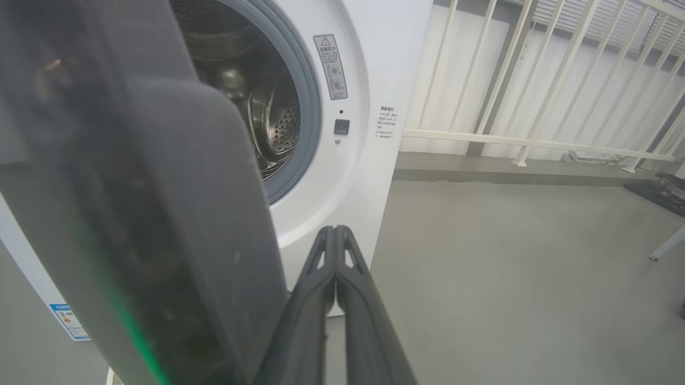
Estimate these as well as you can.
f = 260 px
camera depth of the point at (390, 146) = 40.0 cm
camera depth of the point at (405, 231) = 93.1 cm
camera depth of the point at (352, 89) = 35.9 cm
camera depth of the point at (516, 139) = 144.9 cm
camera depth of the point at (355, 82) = 35.3 cm
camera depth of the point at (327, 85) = 35.1 cm
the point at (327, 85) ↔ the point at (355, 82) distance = 3.8 cm
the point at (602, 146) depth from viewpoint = 163.5 cm
